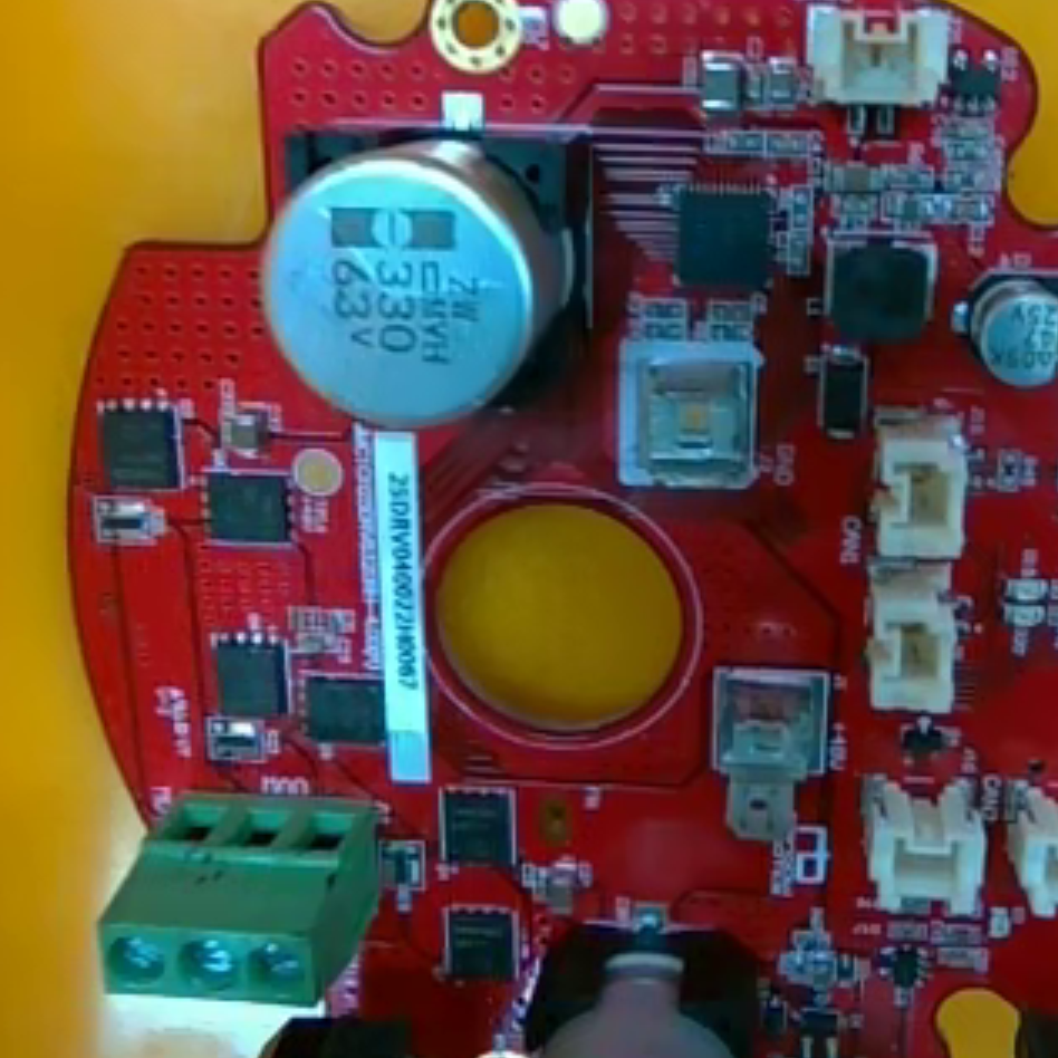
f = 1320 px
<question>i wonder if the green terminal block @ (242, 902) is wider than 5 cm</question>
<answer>No</answer>
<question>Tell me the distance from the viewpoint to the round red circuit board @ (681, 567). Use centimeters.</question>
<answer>9.5 cm</answer>
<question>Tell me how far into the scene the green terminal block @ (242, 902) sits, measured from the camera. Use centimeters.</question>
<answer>9.2 cm</answer>
